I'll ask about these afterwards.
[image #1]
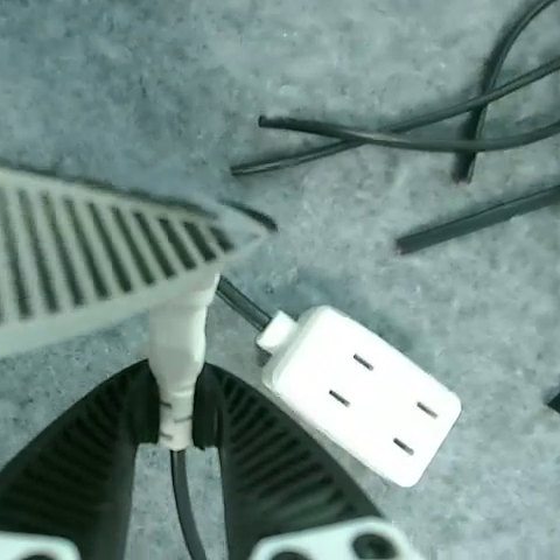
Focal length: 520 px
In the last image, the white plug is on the left.
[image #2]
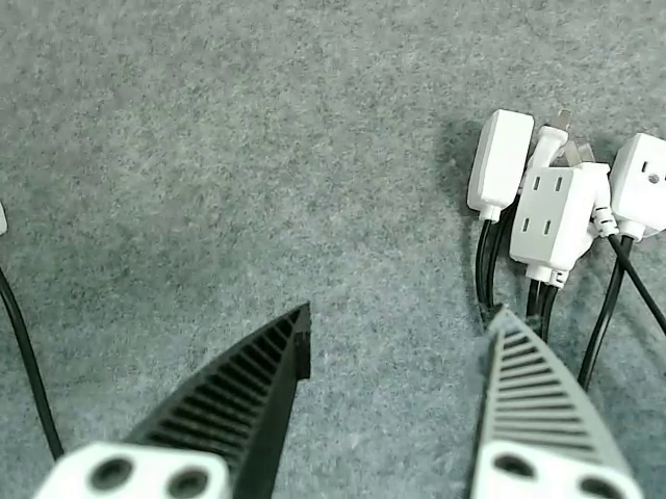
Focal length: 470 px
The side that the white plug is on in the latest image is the right.
